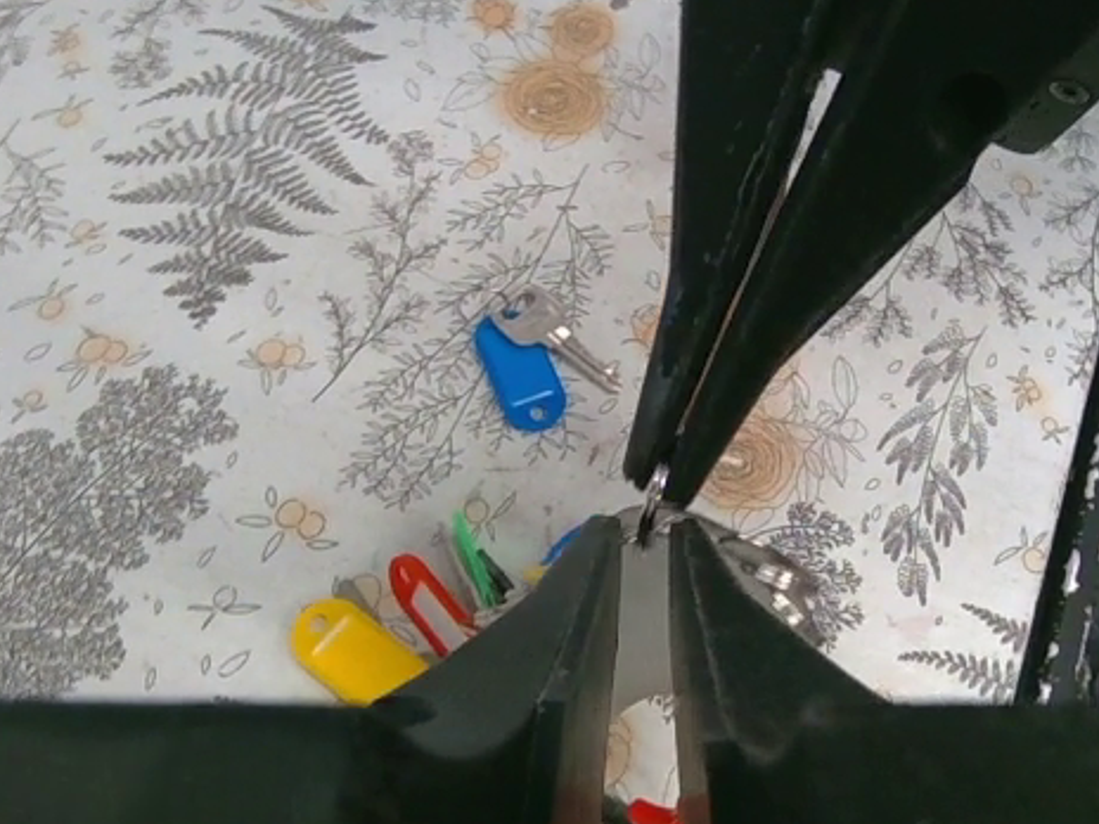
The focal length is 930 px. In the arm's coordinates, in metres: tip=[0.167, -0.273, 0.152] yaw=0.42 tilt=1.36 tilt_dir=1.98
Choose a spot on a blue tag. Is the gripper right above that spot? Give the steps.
Blue tag: at (522, 375)
Where the gripper would land: (612, 699)
Gap right in the image: about -0.034 m
Gap up in the image: about 0.106 m
Image right, in the arm's axes = (cos(yaw), sin(yaw)) = (cos(0.42), sin(0.42)) = (0.913, 0.408)
Image up, in the arm's axes = (-sin(yaw), cos(yaw)) = (-0.408, 0.913)
Move = gap right * image right + gap up * image up = -0.034 * (0.913, 0.408) + 0.106 * (-0.408, 0.913) = (-0.074, 0.083) m
Target = tip + move = (0.167, -0.273) + (-0.074, 0.083) = (0.093, -0.190) m
Distance to move = sqrt((-0.074)^2 + 0.083^2) = 0.111 m
Lined up (within 0.02 m)? 0.111 >= 0.02, so no
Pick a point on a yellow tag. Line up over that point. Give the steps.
Yellow tag: at (342, 647)
Where the gripper would land: (612, 699)
Gap right in the image: about -0.078 m
Gap up in the image: about 0.011 m
Image right, in the arm's axes = (cos(yaw), sin(yaw)) = (cos(0.42), sin(0.42)) = (0.913, 0.408)
Image up, in the arm's axes = (-sin(yaw), cos(yaw)) = (-0.408, 0.913)
Move = gap right * image right + gap up * image up = -0.078 * (0.913, 0.408) + 0.011 * (-0.408, 0.913) = (-0.076, -0.022) m
Target = tip + move = (0.167, -0.273) + (-0.076, -0.022) = (0.091, -0.295) m
Distance to move = sqrt((-0.076)^2 + (-0.022)^2) = 0.079 m
Lined up before moving (within 0.02 m)? 0.079 >= 0.02, so no
